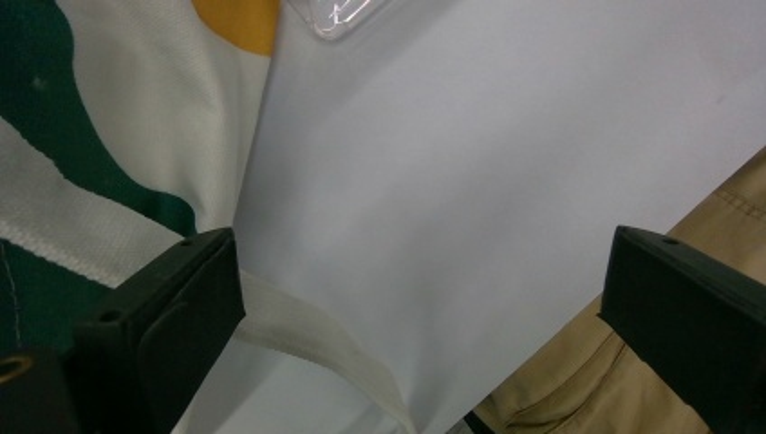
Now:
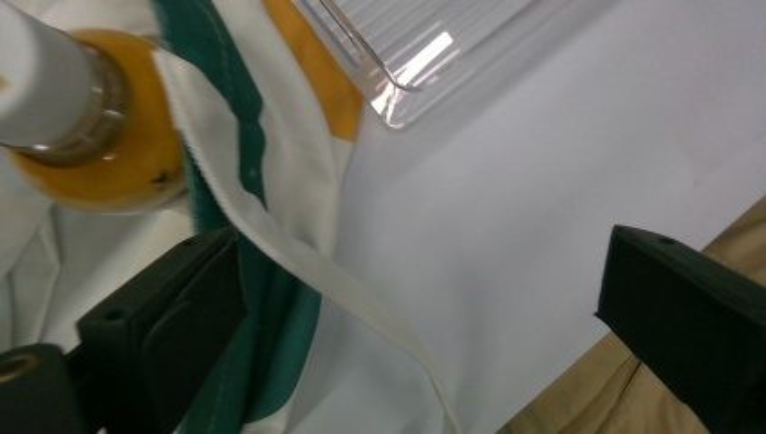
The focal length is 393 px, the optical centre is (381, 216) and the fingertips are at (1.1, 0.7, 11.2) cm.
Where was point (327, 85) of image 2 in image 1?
out of view
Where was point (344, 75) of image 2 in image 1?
out of view
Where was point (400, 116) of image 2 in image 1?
[333, 20]
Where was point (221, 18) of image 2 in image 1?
out of view
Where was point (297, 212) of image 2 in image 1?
[171, 153]
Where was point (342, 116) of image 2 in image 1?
[249, 19]
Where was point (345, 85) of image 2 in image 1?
out of view
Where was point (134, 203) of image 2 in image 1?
out of view
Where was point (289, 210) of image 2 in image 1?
[160, 151]
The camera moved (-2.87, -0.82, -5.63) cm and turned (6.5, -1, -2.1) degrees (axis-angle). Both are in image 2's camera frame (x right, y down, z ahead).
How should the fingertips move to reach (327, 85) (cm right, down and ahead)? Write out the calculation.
In image 1: out of view, so can't triangulate
Depth by eye ~ 21.7 cm
Right of the camera = (x - centre x) * depth / focal length = (327 - 381) * 21.7 / 393 = -3.0 cm
Down from the camera = (y - centre y) * depth / focal length = (85 - 216) * 21.7 / 393 = -7.2 cm
From the fingertips = (right, down, depth) - fingertips = (-3.0, -7.2, 21.7) - (1.1, 0.7, 11.2) = (-4.1, -7.9, 10.5) cm
Between the fingers? no
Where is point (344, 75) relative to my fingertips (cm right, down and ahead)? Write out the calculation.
In image 1: out of view, so can't triangulate
Depth by eye ~ 22.9 cm
Right of the camera = (x - centre x) * depth / focal length = (344 - 381) * 22.9 / 393 = -2.2 cm
Down from the camera = (y - centre y) * depth / focal length = (75 - 216) * 22.9 / 393 = -8.2 cm
From the fingertips = (right, down, depth) - fingertips = (-2.2, -8.2, 22.9) - (1.1, 0.7, 11.2) = (-3.3, -8.9, 11.7) cm
Between the fingers? no
